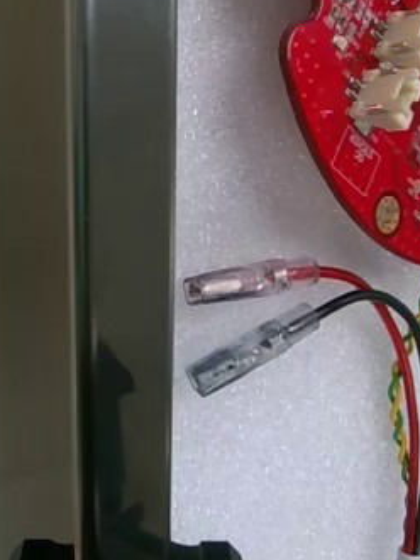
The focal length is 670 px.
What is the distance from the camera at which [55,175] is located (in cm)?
11.0

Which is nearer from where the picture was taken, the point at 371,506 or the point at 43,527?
the point at 43,527

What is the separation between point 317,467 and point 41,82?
0.348 ft

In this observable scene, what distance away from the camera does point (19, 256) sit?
110 mm

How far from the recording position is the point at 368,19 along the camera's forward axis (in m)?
0.121

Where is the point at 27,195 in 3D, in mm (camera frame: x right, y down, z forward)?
(-30, -14, 109)

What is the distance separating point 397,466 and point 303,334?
2.11 inches

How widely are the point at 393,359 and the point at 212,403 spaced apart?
0.050 m

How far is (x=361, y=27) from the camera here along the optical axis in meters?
0.120

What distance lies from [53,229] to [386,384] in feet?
0.302

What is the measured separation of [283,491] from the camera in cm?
15.6

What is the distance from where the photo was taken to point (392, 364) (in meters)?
0.164

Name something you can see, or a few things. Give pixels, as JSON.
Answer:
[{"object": "tray", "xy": [122, 36]}]

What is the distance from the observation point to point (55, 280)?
4.53 inches

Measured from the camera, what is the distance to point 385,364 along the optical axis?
163mm

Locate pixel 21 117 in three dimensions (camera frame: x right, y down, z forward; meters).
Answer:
(-0.031, -0.026, 0.105)

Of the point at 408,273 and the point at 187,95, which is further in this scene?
the point at 408,273

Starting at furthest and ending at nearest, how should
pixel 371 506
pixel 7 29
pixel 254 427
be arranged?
1. pixel 371 506
2. pixel 254 427
3. pixel 7 29
